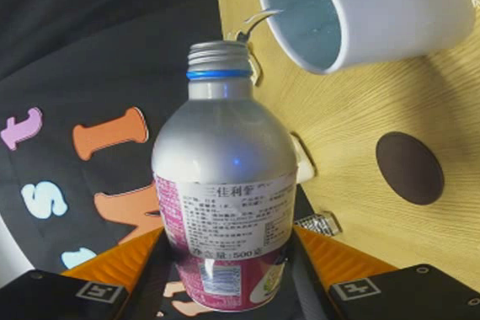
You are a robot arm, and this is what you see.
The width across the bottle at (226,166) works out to 5.9 centimetres.
